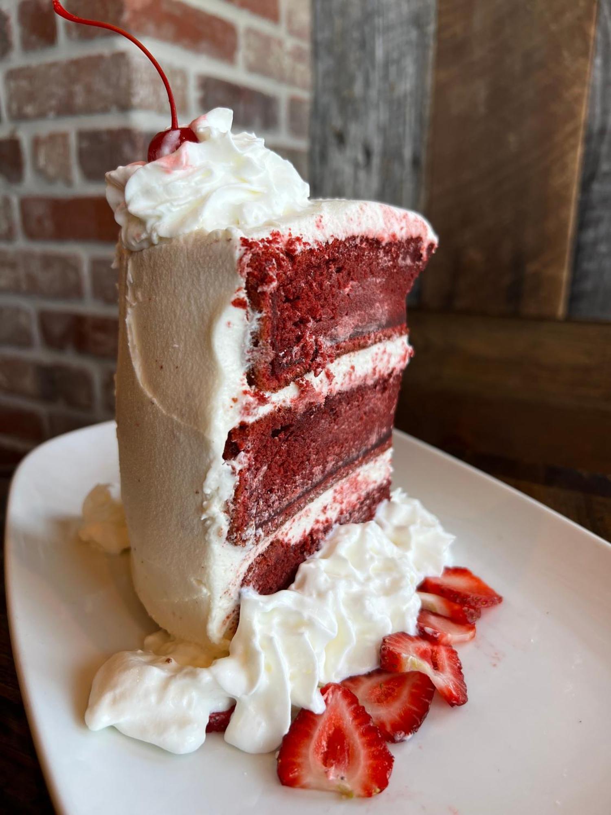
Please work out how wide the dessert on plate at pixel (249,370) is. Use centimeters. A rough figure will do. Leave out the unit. 8
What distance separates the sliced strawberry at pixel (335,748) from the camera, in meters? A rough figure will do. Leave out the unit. 0.25
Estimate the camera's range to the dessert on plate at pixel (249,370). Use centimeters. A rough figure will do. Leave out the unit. 27
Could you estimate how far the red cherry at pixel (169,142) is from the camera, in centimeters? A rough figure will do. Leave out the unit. 27
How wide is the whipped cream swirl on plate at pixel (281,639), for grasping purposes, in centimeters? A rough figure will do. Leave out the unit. 4
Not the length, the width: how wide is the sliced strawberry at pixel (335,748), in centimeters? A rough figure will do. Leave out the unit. 3
